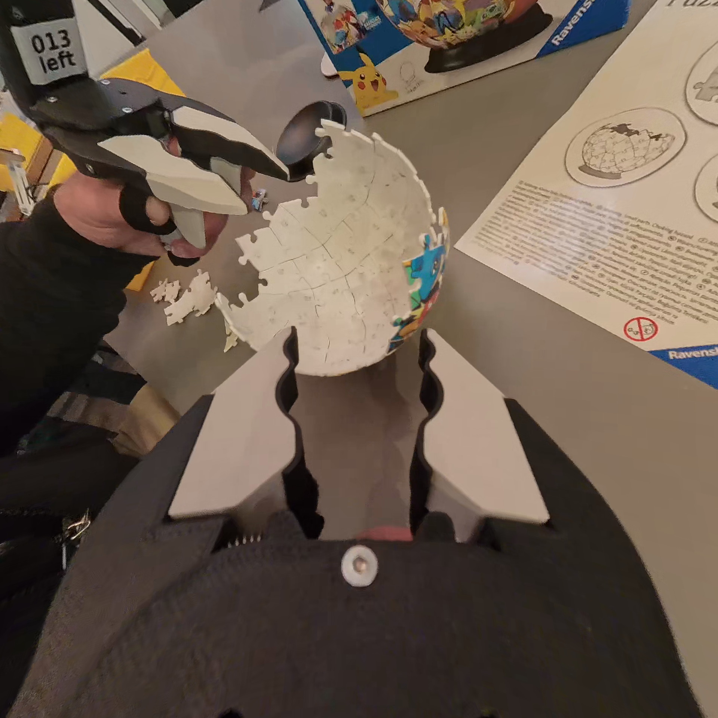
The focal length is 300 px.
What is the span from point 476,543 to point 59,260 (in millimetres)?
349

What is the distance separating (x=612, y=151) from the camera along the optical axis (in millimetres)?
168

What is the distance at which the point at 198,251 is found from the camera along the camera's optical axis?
262 mm

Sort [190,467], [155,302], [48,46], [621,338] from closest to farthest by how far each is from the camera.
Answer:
[190,467]
[621,338]
[48,46]
[155,302]

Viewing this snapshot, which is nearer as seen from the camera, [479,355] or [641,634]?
[641,634]

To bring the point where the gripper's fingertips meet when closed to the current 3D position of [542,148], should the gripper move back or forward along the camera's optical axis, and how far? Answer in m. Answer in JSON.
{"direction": "forward", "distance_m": 0.037}

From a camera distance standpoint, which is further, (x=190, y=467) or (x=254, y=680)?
(x=190, y=467)

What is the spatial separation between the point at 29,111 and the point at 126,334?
0.998ft

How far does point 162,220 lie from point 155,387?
0.762 ft

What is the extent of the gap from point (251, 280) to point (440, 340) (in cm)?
25.5

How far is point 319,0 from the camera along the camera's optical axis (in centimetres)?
20.8

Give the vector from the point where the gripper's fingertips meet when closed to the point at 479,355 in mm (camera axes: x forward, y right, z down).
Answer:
(27, 71, 12)

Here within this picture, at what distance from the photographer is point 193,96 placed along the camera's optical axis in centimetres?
54.2

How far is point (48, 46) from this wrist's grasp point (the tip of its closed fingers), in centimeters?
25.4

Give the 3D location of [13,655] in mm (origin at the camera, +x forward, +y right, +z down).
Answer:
(154, -176, 151)

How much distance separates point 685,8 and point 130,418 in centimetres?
57.8

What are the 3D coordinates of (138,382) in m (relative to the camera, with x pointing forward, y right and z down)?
(1.514, -1.106, 0.119)

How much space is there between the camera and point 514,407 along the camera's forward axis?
88 mm

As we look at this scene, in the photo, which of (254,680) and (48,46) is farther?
(48,46)

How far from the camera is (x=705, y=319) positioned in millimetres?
133

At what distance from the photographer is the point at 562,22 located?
7.35 inches

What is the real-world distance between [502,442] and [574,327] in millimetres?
118

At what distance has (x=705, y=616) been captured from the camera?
0.372 feet

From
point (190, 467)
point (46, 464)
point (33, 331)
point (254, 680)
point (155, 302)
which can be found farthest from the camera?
point (155, 302)

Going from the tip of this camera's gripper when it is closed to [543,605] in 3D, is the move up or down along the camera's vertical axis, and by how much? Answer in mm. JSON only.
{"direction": "down", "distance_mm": 52}

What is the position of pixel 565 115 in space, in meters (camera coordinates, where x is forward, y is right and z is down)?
(0.188, 0.129, -0.152)

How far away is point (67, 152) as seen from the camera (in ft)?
0.58
